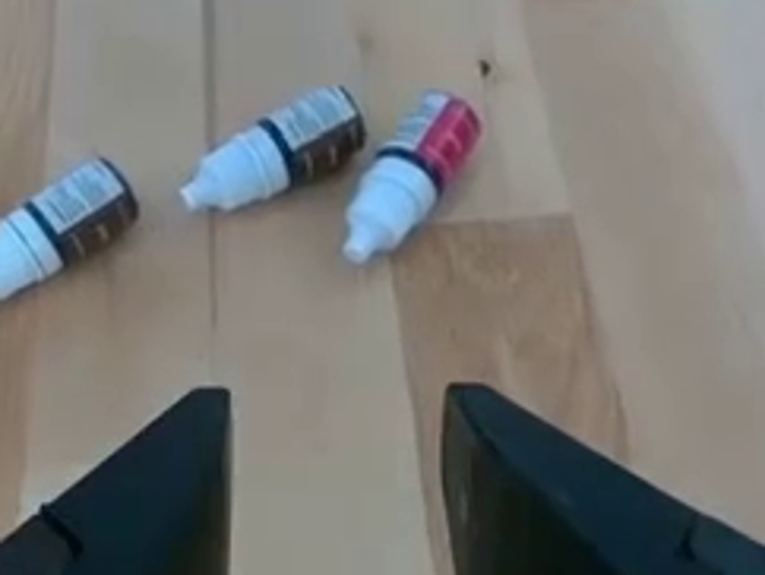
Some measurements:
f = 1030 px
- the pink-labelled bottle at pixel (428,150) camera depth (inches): 9.6
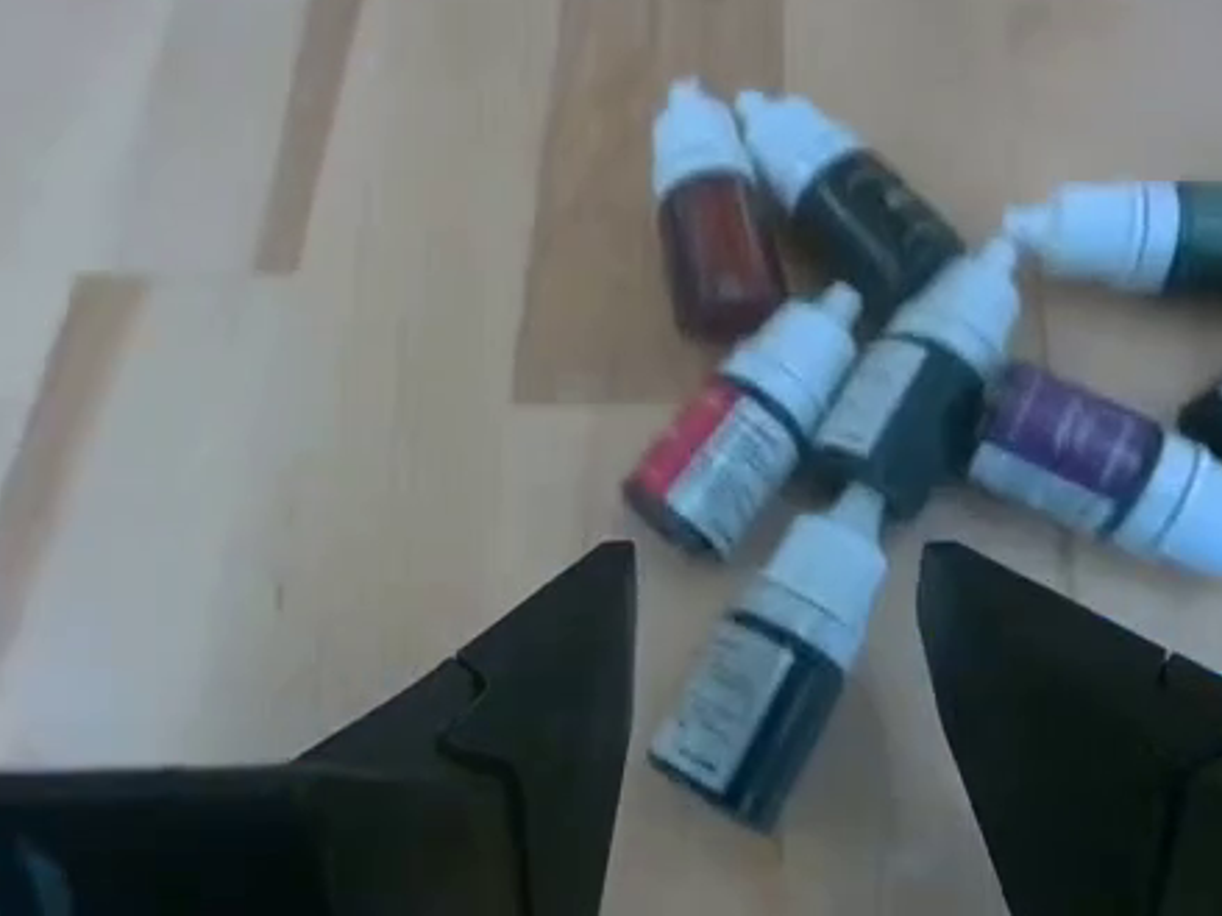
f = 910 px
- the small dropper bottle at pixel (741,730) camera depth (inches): 4.5
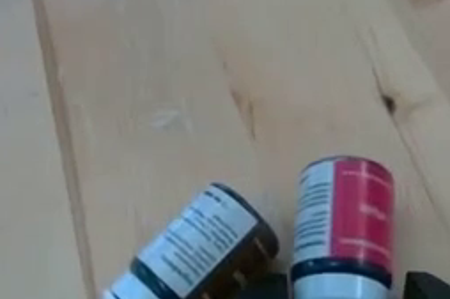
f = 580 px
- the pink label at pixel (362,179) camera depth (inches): 4.1
